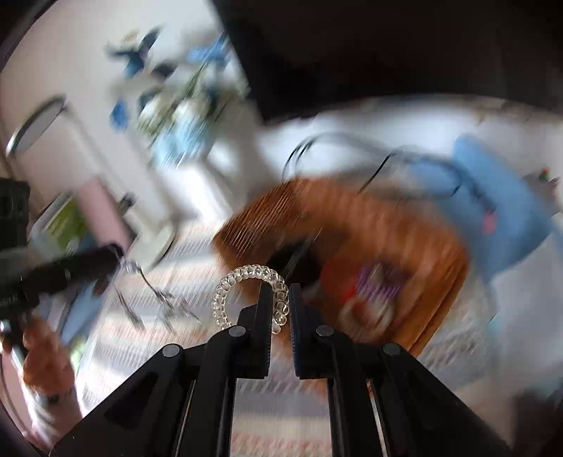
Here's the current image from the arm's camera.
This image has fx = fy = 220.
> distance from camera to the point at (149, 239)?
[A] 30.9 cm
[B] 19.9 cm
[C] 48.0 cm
C
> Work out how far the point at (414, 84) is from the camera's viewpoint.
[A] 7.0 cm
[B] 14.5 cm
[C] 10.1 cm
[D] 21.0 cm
D
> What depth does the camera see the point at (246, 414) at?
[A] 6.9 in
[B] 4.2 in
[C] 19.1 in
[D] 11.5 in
A
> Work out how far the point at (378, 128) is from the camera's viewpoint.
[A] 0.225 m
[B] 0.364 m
B
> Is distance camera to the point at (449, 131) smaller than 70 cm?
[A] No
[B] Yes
B
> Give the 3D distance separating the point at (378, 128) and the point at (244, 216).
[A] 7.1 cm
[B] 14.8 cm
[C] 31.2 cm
C
